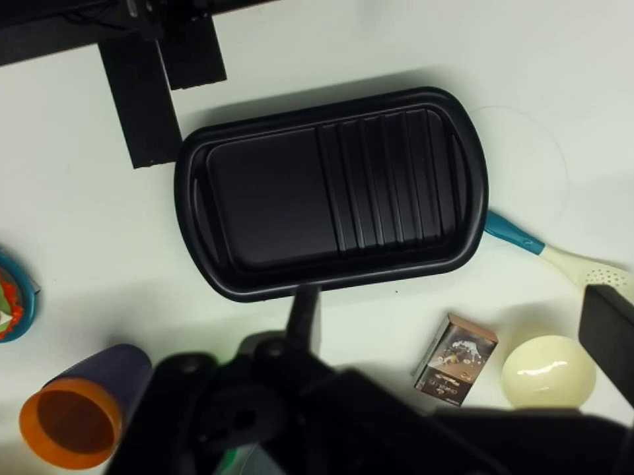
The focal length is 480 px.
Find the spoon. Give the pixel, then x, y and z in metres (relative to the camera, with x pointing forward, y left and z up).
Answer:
(581, 267), at (0.406, -0.231, -0.026)

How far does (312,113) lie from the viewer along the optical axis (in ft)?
1.266

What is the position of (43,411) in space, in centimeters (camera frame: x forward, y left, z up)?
(42.7, 22.9, -14.7)

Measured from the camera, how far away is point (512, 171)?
0.400 meters

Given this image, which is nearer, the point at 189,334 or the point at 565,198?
the point at 565,198

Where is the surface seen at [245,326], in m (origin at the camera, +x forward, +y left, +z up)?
(0.474, 0.068, -0.086)

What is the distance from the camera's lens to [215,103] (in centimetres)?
42.4

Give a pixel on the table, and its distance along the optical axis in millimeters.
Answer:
(70, 204), 468 millimeters

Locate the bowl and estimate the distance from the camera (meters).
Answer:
(548, 382), 0.431 meters

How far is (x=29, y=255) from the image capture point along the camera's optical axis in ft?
1.603

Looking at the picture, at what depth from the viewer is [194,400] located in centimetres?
9.9

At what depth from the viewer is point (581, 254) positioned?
0.409 metres

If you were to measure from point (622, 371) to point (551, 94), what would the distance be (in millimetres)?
314

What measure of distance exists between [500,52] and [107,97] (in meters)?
0.334

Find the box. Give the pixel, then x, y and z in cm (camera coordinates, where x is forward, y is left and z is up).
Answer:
(456,359), at (42.8, -12.6, -11.0)

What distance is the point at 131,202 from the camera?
0.459 metres

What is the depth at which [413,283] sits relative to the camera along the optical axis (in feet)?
1.438

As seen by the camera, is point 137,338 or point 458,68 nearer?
point 458,68

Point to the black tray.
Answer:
[267,204]

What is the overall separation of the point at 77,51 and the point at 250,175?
17.8 centimetres

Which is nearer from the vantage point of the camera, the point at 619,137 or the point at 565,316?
the point at 619,137

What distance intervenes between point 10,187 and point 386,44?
0.365 metres
